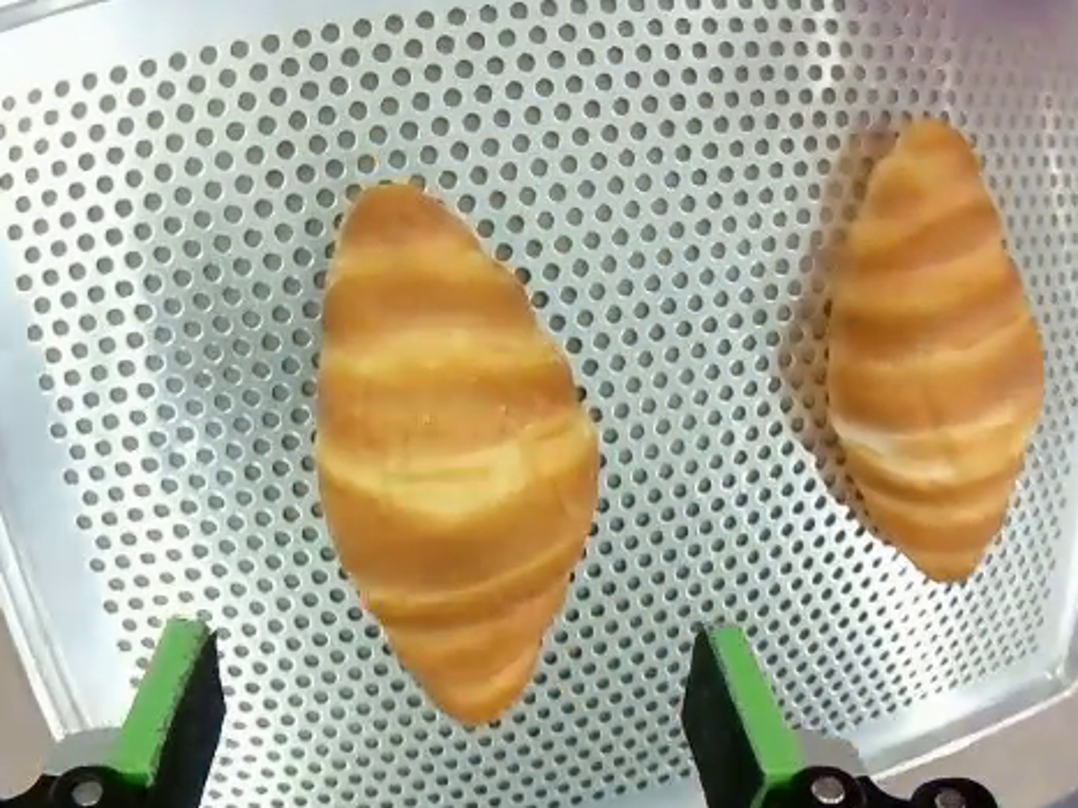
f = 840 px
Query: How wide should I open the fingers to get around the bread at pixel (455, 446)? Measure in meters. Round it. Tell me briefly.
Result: The physical width of the bread at pixel (455, 446) comes out to 0.07 m.
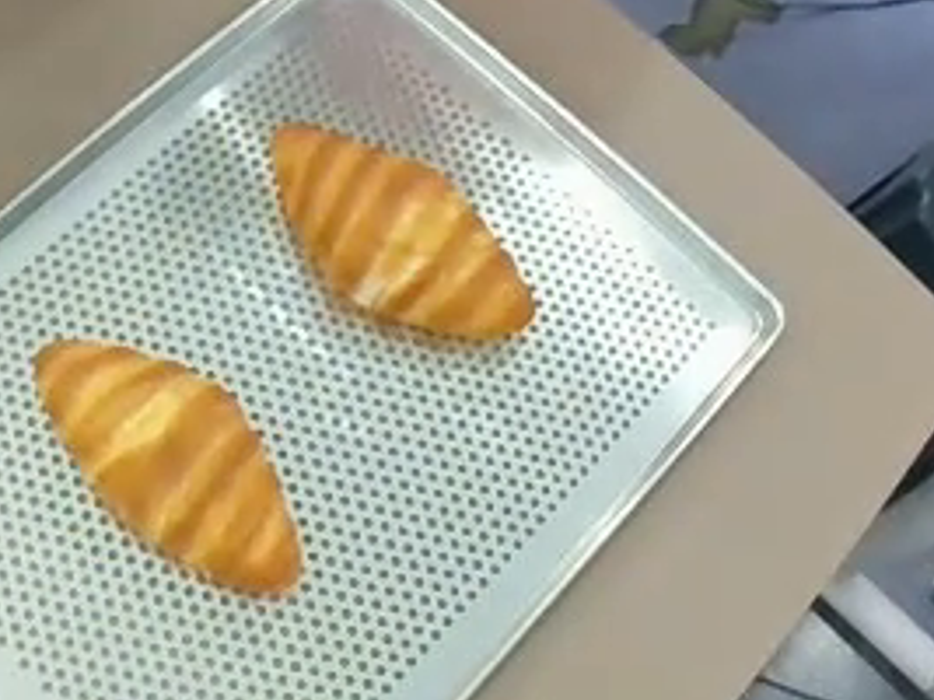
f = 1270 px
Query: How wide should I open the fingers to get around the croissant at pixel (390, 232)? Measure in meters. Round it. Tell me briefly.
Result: The physical width of the croissant at pixel (390, 232) comes out to 0.07 m.
